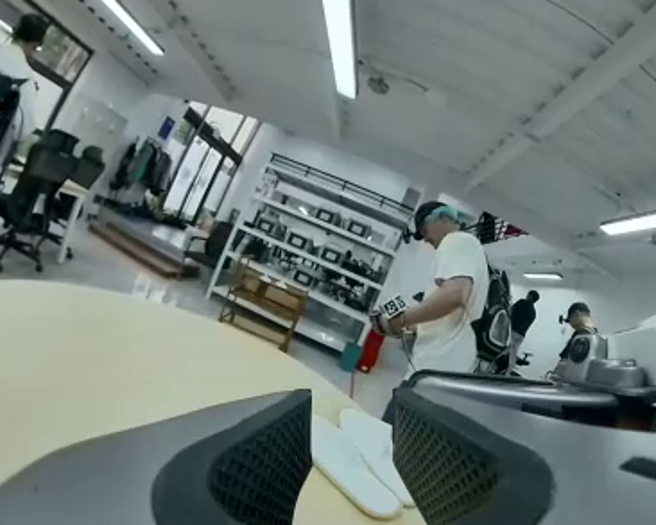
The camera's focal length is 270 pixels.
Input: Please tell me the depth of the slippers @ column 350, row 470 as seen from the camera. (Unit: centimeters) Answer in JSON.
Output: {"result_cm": 41.2}
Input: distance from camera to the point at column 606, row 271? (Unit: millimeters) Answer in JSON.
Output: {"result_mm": 3207}
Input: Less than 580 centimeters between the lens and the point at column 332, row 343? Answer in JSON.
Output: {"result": true}
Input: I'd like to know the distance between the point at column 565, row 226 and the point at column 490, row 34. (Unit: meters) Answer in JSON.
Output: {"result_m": 3.271}
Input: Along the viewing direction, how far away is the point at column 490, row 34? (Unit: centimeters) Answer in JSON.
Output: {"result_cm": 131.3}
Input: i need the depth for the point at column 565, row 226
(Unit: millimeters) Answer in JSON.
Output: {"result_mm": 3194}
